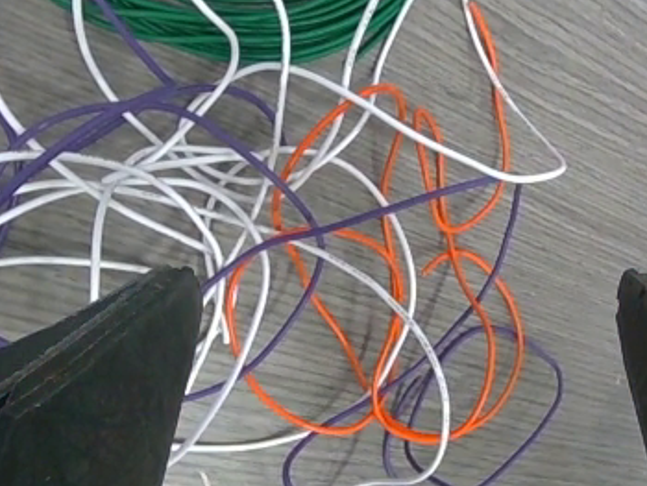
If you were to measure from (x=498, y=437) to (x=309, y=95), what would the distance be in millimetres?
148

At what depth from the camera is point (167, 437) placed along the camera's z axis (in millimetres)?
139

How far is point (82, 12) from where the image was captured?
0.593 feet

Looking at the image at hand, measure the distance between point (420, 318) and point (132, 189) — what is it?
10.6cm

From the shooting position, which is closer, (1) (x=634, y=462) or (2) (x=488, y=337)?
(2) (x=488, y=337)

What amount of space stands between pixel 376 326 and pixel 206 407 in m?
0.058

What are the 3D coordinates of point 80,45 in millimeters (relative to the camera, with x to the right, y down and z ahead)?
(-58, -48, 181)

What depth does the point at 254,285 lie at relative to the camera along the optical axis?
0.220 metres

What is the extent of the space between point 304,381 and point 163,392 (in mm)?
101

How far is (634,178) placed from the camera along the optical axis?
0.887ft

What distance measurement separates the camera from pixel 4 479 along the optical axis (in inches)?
3.40

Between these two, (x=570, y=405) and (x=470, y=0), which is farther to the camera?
(x=570, y=405)

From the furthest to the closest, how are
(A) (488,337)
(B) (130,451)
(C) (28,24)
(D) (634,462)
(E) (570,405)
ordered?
1. (D) (634,462)
2. (E) (570,405)
3. (A) (488,337)
4. (C) (28,24)
5. (B) (130,451)

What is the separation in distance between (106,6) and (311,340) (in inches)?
4.45

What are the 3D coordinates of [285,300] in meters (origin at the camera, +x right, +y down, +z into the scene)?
(-0.011, 0.017, 0.225)

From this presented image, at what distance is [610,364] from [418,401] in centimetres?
9.2

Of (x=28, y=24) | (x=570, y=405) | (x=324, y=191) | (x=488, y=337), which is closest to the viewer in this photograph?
(x=28, y=24)

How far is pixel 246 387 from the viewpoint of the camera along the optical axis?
22.7cm

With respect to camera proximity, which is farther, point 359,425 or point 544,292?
point 544,292

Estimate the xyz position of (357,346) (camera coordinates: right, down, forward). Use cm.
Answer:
(1.2, 3.3, 23.9)

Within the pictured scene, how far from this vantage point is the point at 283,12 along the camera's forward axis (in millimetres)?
183

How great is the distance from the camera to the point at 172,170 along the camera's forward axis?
203mm

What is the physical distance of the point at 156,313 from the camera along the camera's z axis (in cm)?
13.0
